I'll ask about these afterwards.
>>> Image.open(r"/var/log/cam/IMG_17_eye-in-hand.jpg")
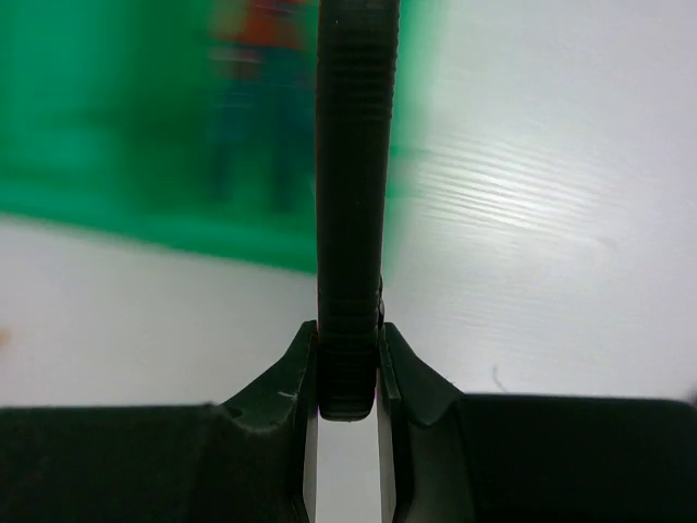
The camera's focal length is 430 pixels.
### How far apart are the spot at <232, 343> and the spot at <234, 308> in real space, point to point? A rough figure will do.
2 cm

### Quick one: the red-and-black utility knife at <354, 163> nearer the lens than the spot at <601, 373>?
Yes

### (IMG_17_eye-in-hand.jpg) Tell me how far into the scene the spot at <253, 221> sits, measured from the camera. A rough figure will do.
21 cm

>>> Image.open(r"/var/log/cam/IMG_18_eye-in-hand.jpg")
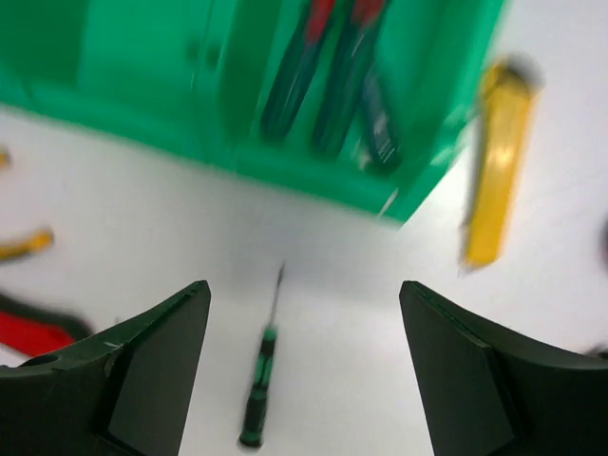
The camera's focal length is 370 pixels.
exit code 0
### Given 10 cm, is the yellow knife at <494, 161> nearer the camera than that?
No

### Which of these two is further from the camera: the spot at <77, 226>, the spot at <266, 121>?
The spot at <77, 226>

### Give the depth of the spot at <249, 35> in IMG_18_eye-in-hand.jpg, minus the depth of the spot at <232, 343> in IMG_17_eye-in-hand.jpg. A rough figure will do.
-6 cm

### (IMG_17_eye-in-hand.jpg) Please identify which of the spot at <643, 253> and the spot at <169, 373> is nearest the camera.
The spot at <643, 253>

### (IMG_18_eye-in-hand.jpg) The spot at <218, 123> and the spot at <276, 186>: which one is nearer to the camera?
The spot at <218, 123>

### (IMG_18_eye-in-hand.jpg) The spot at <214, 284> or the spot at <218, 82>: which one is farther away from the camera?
The spot at <214, 284>

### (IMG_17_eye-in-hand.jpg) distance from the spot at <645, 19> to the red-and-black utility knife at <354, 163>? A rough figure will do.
19 cm

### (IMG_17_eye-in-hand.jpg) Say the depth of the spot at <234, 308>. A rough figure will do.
24 cm

